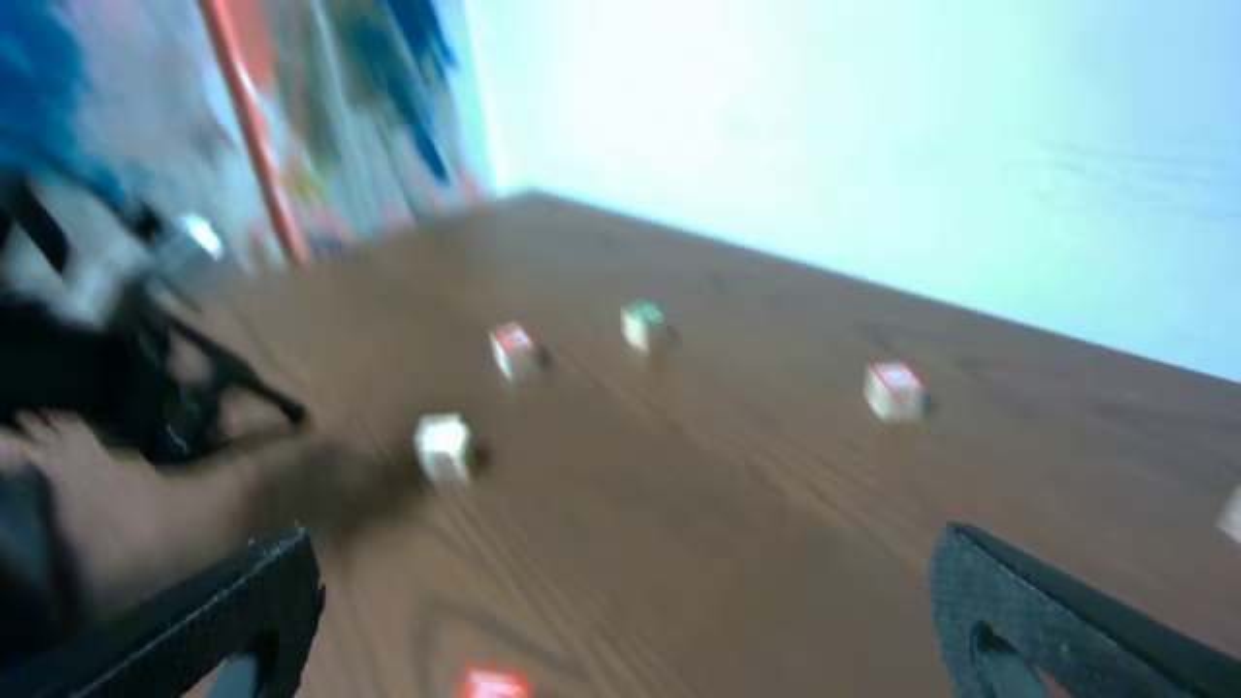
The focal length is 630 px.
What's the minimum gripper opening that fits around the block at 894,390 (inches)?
1.8
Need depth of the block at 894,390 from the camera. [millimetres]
480
